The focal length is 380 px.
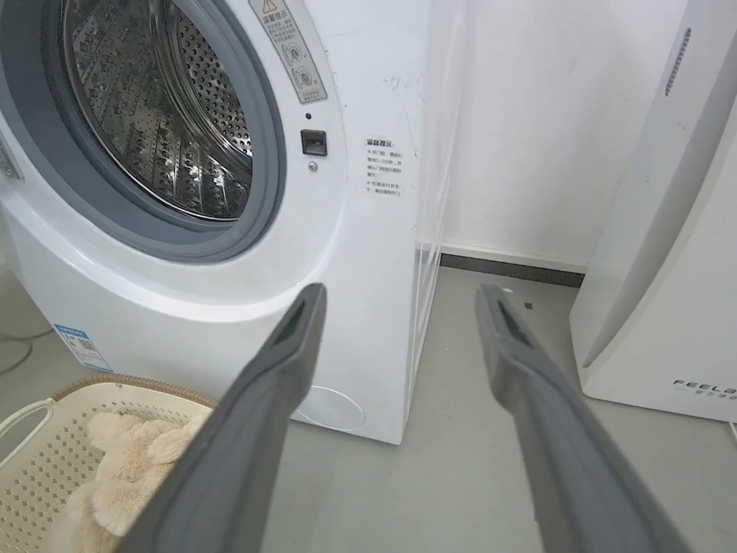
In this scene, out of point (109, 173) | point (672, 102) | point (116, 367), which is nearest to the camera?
point (672, 102)

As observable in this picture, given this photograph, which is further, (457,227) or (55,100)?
(457,227)

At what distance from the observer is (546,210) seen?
82.3cm

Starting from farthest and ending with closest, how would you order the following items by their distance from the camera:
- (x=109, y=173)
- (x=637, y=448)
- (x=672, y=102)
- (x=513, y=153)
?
(x=513, y=153)
(x=637, y=448)
(x=109, y=173)
(x=672, y=102)

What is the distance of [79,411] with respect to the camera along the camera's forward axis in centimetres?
55.5

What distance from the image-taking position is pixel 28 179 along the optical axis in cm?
48.2

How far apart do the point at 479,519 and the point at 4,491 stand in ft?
2.02

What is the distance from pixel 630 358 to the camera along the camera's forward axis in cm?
55.9

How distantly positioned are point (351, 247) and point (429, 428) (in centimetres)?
40.6

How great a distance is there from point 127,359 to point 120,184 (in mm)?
298

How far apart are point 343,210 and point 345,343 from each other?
0.594ft

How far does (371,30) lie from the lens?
0.26 meters

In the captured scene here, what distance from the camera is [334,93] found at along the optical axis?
0.29 m

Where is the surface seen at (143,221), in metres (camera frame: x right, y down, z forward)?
(-0.296, -0.073, 0.515)

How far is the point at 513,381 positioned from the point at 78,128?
2.033 feet

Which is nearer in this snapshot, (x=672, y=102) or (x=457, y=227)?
(x=672, y=102)

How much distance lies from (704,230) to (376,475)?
0.55m

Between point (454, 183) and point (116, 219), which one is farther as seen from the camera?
point (454, 183)

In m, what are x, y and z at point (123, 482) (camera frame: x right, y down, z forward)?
(-0.287, 0.242, 0.454)

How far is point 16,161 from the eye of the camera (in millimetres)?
469

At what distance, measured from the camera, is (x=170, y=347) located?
58.5 centimetres

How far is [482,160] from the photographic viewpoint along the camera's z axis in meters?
0.81

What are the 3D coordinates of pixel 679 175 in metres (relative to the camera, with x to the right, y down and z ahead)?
(0.376, -0.123, 0.425)
